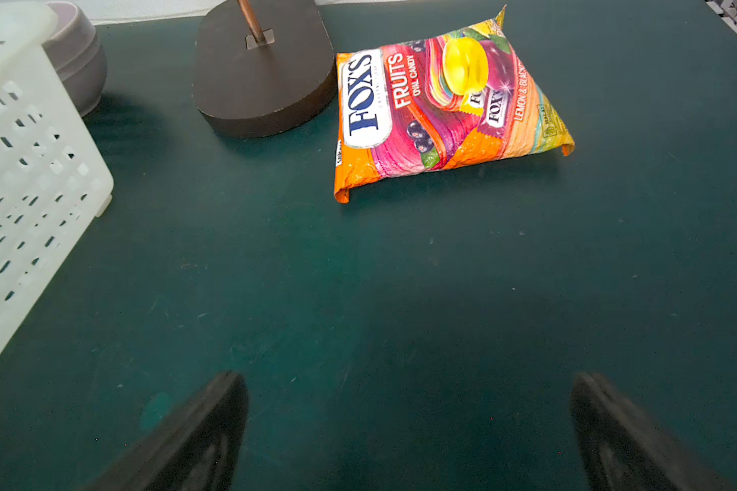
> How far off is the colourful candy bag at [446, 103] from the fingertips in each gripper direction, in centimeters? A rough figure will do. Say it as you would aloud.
Right: three centimetres; up: four centimetres; forward: seventeen centimetres
